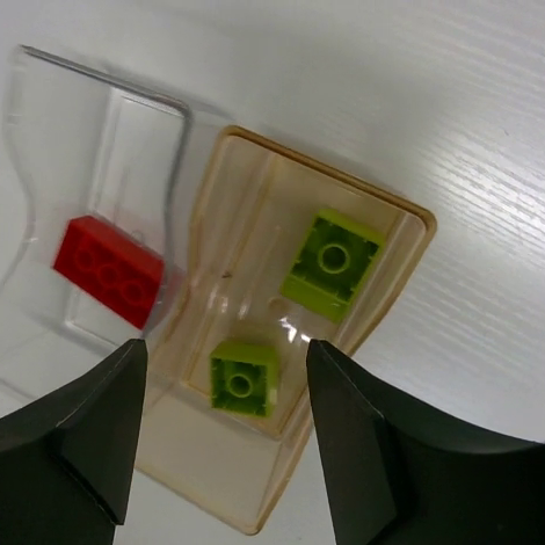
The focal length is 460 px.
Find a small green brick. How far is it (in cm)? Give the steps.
Location: (242, 368)
Edge pixels: (241, 413), (245, 344)
Span in the image = √((245 − 241)² + (413 − 344)²) = 69 px
Real span ≈ 3.5 cm
Depth = focal length × real span / span in the image = 460 × 3.5 / 69 = 23.3 cm
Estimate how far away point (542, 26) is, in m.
0.173
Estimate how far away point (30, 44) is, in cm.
24.2
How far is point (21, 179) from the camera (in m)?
0.267
